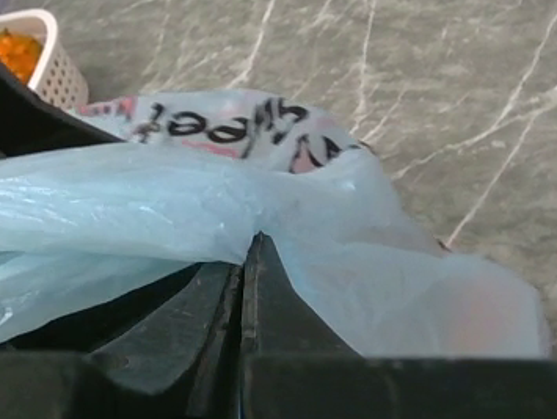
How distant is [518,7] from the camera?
0.453 metres

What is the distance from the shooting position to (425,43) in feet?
1.558

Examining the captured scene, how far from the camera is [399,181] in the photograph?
42.5 centimetres

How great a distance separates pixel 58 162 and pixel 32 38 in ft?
1.673

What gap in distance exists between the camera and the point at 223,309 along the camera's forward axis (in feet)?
0.324

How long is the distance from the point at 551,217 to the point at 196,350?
33.6 cm

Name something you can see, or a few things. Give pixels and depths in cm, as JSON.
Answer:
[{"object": "bag", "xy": [69, 215], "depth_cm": 12.4}]

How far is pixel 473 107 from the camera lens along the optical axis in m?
0.429

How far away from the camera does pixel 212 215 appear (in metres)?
0.134

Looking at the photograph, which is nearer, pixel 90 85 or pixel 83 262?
pixel 83 262

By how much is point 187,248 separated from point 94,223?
19mm

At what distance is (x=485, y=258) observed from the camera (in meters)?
0.374

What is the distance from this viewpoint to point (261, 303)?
9.9 cm

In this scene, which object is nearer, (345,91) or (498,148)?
(498,148)

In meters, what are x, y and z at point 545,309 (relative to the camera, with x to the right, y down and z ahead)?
(0.148, 0.055, 0.345)

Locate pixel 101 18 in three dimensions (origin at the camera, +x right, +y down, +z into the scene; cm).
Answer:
(-20.7, -22.3, 70.3)

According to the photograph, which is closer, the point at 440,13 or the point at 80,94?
the point at 440,13

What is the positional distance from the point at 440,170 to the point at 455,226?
0.146 ft
